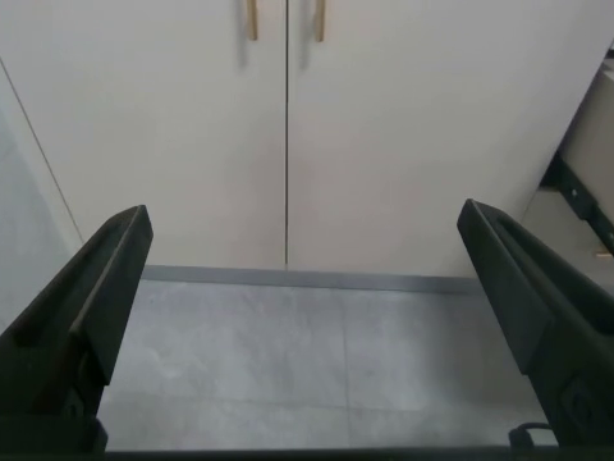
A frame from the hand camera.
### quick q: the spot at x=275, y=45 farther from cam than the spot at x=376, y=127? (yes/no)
No

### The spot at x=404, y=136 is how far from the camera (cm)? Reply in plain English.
Measured from the camera, the spot at x=404, y=136 is 68.0 centimeters away.

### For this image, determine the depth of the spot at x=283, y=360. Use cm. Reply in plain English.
The camera sees the spot at x=283, y=360 at a depth of 88.2 centimeters.

